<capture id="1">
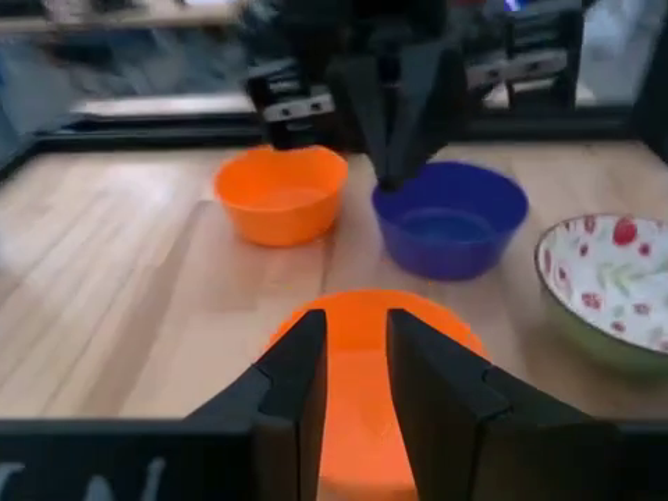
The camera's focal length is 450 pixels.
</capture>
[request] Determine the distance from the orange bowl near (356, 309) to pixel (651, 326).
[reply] About 19.5 centimetres.
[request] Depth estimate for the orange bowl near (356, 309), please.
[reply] About 27.6 centimetres.
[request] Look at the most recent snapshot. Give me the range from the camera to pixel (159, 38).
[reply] About 231.5 centimetres.
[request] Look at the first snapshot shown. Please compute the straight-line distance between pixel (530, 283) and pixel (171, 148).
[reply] About 44.2 centimetres.
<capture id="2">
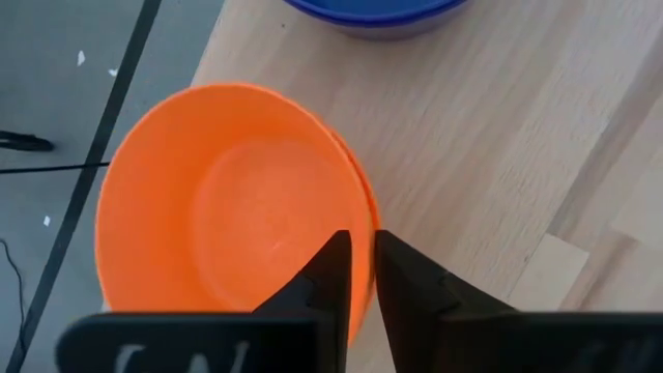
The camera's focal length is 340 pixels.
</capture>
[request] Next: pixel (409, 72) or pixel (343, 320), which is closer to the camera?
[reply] Pixel (343, 320).
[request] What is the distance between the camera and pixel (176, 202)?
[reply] About 14.4 centimetres.
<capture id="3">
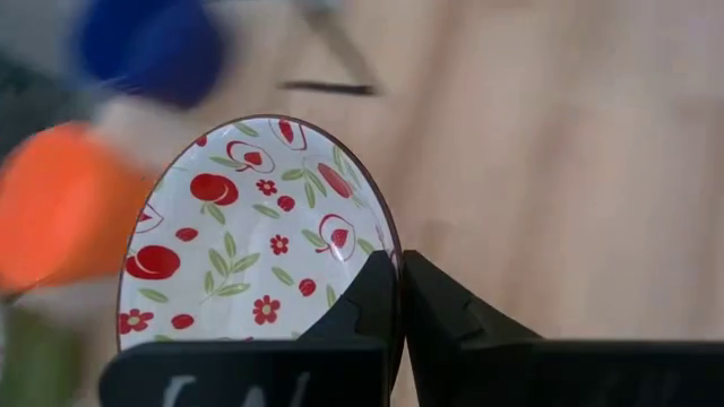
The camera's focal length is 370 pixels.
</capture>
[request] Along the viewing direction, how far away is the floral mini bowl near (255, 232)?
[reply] About 15.8 centimetres.
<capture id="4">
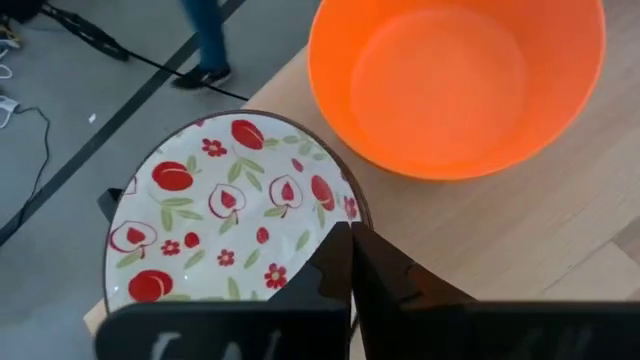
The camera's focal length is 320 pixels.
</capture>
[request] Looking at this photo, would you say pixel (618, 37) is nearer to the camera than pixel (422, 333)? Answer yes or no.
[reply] No.
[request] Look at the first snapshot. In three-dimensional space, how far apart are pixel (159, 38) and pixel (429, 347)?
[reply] About 266.7 centimetres.
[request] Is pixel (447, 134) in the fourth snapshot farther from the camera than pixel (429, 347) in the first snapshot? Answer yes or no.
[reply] Yes.
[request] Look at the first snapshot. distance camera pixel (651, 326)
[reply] About 29.8 centimetres.
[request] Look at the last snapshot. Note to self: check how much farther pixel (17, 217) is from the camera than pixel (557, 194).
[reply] About 144.1 centimetres.
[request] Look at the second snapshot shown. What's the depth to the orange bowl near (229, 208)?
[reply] About 15.0 centimetres.
